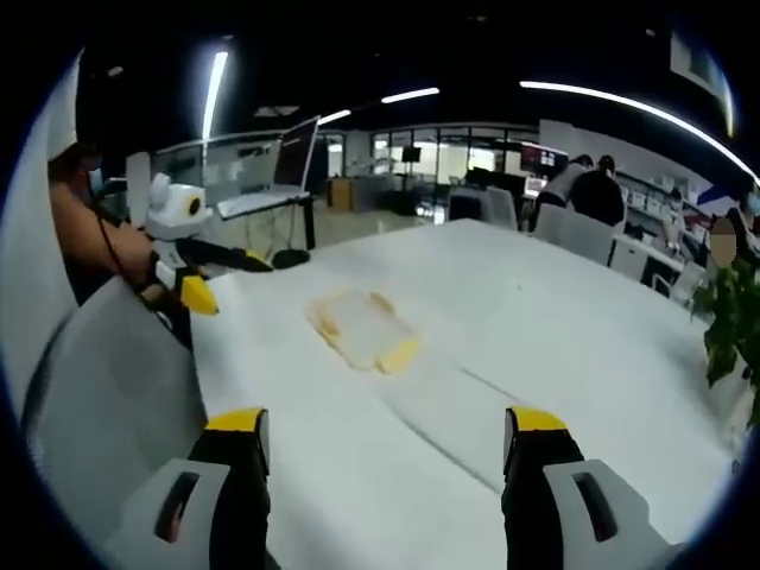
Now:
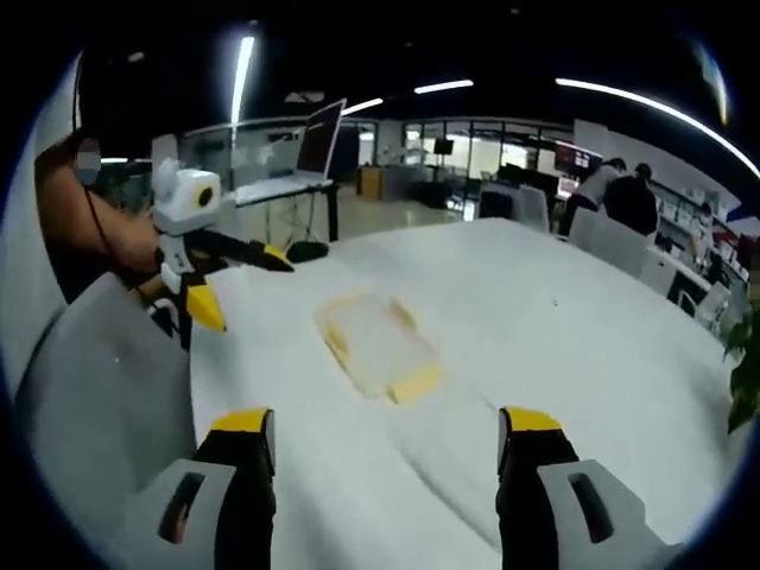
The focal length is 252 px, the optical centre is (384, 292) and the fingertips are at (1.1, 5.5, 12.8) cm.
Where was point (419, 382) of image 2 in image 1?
[404, 356]
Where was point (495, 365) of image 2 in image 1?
[471, 341]
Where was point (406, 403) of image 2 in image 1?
[394, 373]
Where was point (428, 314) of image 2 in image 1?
[406, 303]
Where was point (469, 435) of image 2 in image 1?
[454, 397]
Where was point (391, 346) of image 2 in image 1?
[375, 329]
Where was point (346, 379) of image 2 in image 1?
[337, 357]
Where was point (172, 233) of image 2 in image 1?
[166, 238]
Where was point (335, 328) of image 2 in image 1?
[326, 317]
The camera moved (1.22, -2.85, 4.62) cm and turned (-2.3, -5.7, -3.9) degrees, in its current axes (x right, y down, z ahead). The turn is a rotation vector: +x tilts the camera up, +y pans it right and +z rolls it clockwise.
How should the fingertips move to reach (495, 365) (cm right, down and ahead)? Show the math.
In image 1: (471, 341)
Lens distortion: too large to triangulate
Depth ~ 29.0 cm
Right of the camera ~ 14.2 cm
Down from the camera ~ 9.2 cm
Offset = (right, down, depth) - fingertips = (14.2, 9.2, 29.0) - (1.1, 5.5, 12.8) = (13.1, 3.7, 16.2) cm
Between the fingers? no
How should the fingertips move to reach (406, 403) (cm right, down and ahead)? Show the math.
In image 1: (394, 373)
Lens distortion: too large to triangulate
Depth ~ 24.4 cm
Right of the camera ~ 2.4 cm
Down from the camera ~ 11.5 cm
Offset = (right, down, depth) - fingertips = (2.4, 11.5, 24.4) - (1.1, 5.5, 12.8) = (1.3, 6.0, 11.6) cm
Between the fingers? no
